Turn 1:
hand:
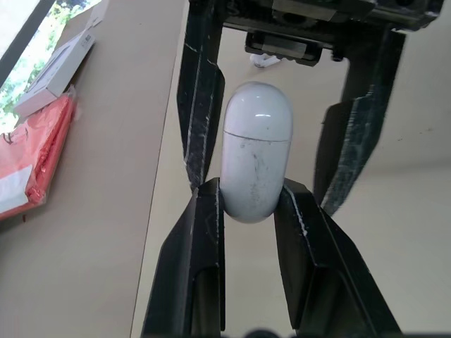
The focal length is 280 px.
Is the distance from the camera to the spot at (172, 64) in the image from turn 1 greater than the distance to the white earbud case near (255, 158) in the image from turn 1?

yep

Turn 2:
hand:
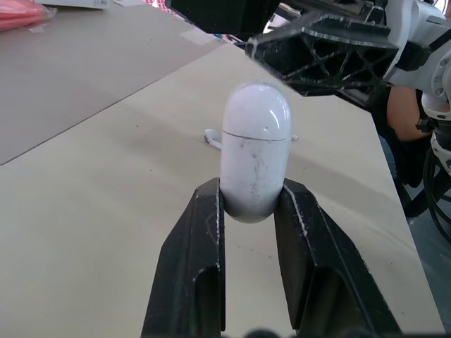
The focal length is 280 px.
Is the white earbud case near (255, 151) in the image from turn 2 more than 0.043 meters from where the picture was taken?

yep

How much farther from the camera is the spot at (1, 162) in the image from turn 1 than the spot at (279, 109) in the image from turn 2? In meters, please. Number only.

0.285

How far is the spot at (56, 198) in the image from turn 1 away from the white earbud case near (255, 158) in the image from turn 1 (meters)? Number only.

0.317

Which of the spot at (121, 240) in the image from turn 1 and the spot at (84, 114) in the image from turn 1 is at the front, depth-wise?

spot at (121, 240) in the image from turn 1

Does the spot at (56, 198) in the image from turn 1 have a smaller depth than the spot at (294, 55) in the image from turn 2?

nope

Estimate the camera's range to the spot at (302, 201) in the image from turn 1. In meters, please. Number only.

0.075

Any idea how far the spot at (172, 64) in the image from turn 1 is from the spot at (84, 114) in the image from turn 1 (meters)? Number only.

0.150

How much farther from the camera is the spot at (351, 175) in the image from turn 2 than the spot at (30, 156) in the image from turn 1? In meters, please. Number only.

0.051

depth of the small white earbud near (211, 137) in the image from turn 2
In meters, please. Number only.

0.316

